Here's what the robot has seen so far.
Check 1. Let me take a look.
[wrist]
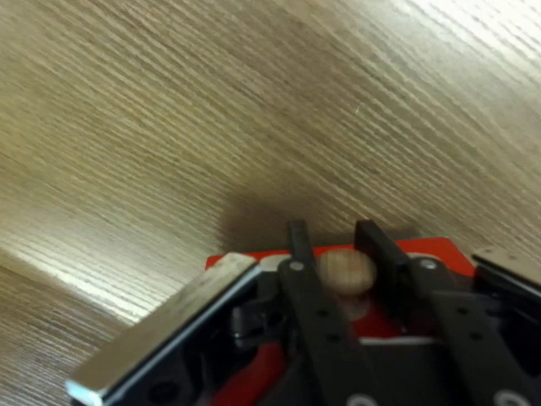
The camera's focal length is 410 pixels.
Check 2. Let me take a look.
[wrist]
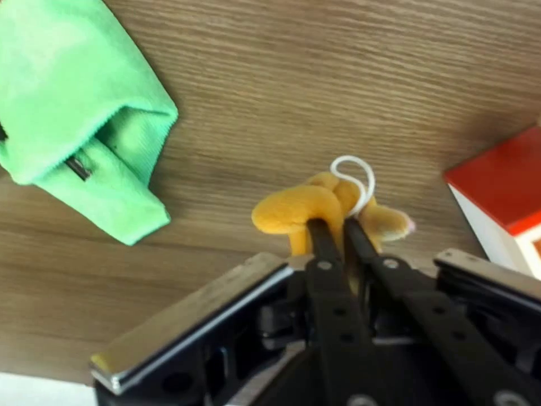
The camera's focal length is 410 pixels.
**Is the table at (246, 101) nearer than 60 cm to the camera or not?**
yes

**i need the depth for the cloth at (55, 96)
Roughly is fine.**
25 cm

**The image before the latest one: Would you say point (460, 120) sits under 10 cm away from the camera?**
no

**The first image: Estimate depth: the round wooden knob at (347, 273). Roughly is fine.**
15 cm

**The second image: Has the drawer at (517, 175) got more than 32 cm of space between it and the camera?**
no

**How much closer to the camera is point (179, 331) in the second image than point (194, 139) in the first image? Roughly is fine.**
10 cm

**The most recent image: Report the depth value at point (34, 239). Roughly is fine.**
31 cm

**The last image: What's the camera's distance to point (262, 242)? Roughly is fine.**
30 cm

